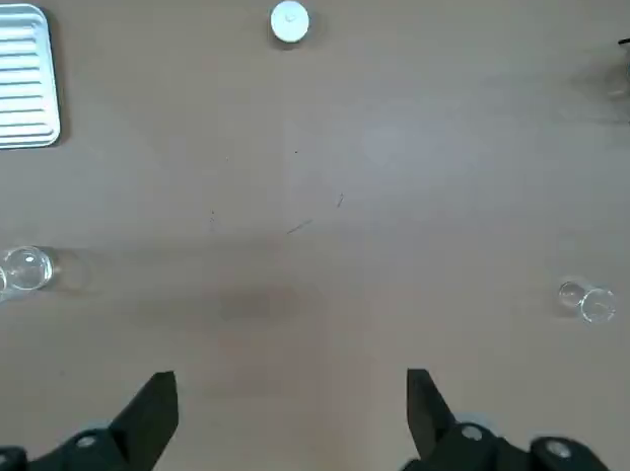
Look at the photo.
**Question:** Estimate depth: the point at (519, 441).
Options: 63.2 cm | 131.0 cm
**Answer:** 63.2 cm

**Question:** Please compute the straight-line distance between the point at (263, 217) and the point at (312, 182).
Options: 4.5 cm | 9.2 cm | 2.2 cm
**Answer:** 9.2 cm

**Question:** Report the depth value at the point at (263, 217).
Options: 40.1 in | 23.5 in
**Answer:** 23.5 in

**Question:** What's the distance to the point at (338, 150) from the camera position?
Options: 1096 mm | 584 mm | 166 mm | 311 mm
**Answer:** 584 mm

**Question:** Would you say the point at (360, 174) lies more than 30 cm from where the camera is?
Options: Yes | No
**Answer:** Yes

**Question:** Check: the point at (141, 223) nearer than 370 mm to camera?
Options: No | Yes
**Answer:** No

